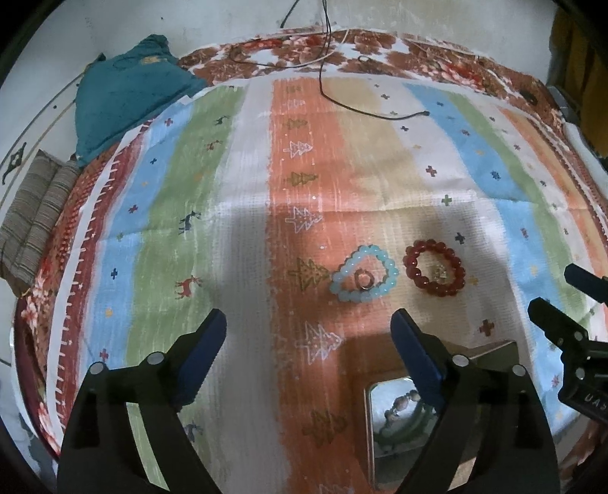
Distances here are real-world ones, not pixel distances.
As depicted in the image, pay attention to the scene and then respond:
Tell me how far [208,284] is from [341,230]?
0.157m

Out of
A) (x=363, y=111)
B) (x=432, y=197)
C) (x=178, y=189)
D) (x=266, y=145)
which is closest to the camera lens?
(x=432, y=197)

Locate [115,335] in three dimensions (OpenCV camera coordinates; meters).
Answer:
(-0.238, 0.105, 0.201)

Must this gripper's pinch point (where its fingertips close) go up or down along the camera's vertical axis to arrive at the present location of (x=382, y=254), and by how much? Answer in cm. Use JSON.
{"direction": "up", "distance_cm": 3.1}

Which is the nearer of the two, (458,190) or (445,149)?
(458,190)

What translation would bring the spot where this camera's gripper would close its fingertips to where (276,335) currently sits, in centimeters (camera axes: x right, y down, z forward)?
(-2.8, 4.2, 7.1)

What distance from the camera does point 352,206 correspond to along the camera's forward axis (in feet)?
0.888

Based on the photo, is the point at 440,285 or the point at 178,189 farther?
the point at 178,189

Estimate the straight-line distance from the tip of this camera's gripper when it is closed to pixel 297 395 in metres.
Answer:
0.100

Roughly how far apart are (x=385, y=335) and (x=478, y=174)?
30.2cm

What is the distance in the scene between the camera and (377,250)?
0.245m

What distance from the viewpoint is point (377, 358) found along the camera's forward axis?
0.195 metres

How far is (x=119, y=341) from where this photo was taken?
199 millimetres

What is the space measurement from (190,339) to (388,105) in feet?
1.593

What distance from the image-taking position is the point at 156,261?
247 mm

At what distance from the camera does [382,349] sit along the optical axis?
19.8 cm

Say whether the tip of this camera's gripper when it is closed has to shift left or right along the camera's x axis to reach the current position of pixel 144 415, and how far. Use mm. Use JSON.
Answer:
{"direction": "left", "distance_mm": 45}

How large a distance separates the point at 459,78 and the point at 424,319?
0.790 meters

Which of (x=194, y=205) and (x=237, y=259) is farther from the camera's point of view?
(x=194, y=205)

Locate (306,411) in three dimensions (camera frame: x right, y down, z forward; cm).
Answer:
(-0.1, 13.8, 16.7)

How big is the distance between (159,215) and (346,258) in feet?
0.843

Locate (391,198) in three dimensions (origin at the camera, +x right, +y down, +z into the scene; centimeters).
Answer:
(10.4, -6.5, 27.4)

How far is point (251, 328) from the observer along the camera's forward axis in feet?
0.678

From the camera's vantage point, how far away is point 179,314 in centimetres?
21.8

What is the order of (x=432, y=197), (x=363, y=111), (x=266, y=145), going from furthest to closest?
1. (x=363, y=111)
2. (x=266, y=145)
3. (x=432, y=197)

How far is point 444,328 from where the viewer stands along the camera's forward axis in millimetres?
202

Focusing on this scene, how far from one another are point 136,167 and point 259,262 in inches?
13.67
